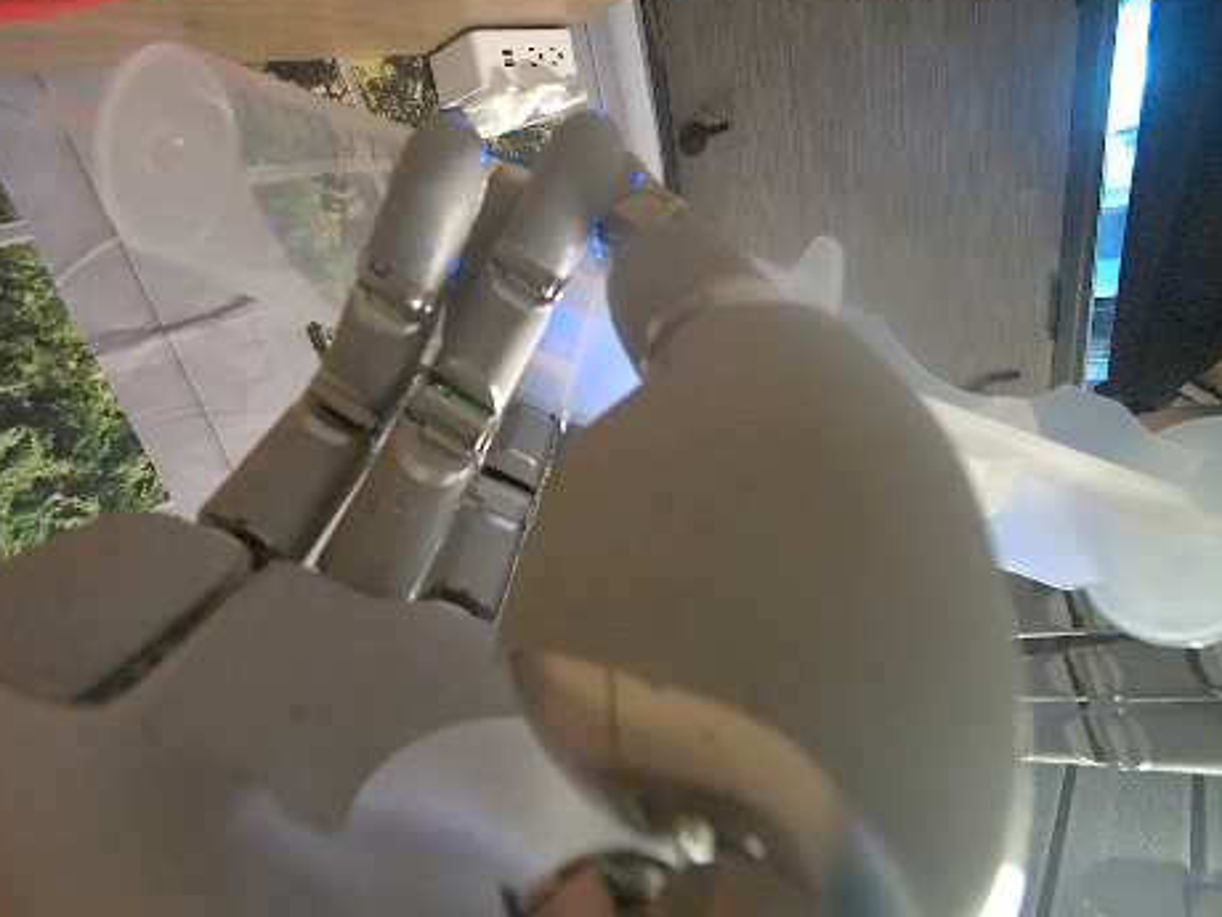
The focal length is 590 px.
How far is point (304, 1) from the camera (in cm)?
39.2
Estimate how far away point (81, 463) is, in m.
0.419
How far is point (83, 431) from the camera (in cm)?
41.8
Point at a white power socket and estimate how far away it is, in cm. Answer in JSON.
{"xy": [498, 57], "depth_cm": 54.5}
